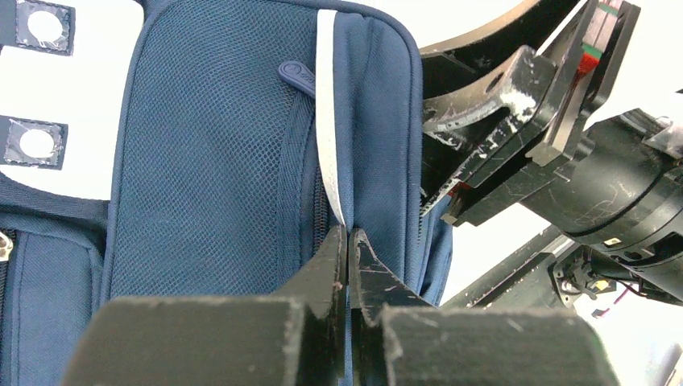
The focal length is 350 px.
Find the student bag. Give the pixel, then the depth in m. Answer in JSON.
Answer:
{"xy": [201, 161], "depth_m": 0.175}

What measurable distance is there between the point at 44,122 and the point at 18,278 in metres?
0.080

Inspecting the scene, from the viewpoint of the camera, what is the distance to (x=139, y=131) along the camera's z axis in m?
0.178

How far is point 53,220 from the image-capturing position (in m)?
0.178

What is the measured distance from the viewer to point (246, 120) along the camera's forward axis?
0.174 m

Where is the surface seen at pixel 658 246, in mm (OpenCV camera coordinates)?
(128, 22, 142)

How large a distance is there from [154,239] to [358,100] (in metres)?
0.123

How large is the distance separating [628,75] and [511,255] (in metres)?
0.399

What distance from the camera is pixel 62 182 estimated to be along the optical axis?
179mm

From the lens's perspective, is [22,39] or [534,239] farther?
[534,239]

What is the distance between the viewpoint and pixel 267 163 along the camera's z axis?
0.169m

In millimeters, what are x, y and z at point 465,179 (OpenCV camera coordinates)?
(48, -5, 142)

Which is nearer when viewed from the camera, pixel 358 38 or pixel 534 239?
pixel 358 38

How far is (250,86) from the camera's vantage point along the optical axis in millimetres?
177

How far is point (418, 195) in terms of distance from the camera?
0.150m

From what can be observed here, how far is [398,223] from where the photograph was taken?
145 mm

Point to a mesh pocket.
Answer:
(211, 193)

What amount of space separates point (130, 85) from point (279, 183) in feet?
0.315

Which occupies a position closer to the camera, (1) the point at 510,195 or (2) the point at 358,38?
(1) the point at 510,195
